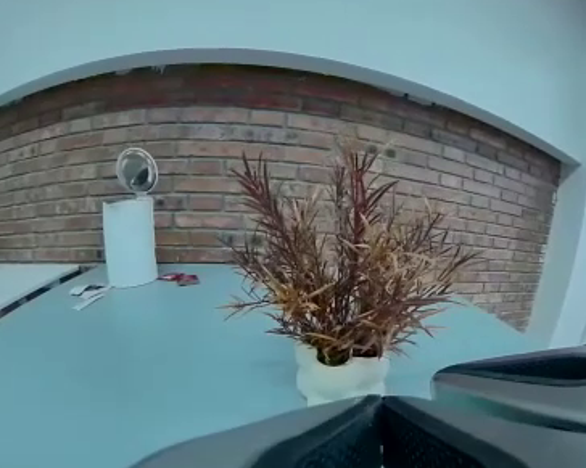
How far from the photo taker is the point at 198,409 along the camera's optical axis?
0.237 m

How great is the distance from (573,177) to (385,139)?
1.084 m

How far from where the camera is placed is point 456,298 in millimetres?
552

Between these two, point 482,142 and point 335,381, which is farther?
point 482,142

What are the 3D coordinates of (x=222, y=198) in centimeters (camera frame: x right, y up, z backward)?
(-23.2, 11.8, -84.8)

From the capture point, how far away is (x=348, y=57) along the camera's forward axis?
670mm

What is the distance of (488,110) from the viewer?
2.219ft

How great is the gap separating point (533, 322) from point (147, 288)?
1782mm

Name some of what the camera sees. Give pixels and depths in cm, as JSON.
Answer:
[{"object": "pot", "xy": [340, 375], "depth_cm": 19.8}]

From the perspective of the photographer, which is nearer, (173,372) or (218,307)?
(173,372)

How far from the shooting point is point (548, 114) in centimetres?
66.6

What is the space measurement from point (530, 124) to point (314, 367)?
1201 mm

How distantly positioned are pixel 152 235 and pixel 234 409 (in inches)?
23.83

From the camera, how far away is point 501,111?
2.213 ft

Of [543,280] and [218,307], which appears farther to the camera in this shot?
[543,280]

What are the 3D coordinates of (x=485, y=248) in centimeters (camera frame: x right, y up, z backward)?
(85.1, -3.4, -86.7)

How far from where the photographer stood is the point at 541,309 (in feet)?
2.738

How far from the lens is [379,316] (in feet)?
0.510
